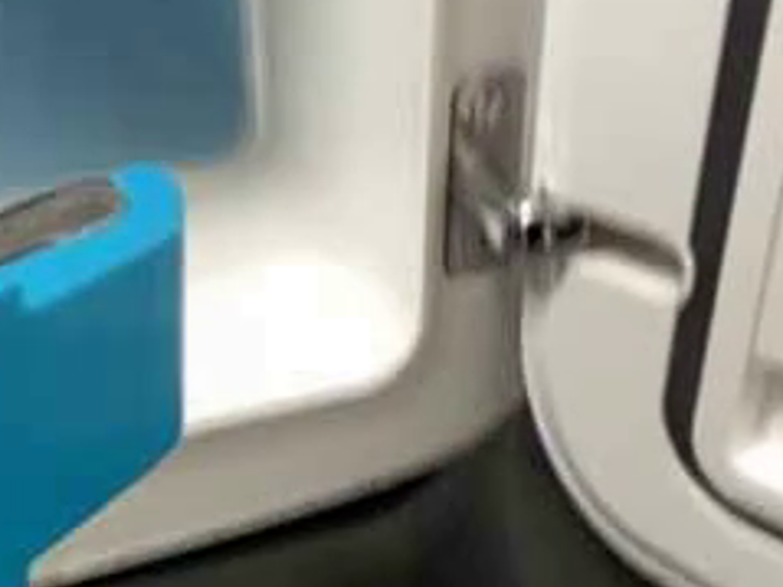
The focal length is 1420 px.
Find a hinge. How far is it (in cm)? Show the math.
Pixel: (499, 221)
Endpoints: (515, 67), (515, 260)
Size in pixels = 260 - 67 = 193 px
Physical size ~ 2.9 cm
Distance from the camera = focal length * physical size / size in pixels = 1420 * 2.9 / 193 = 21.3 cm
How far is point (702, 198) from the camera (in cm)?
18.6
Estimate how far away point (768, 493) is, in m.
0.197
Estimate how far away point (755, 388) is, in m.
0.194
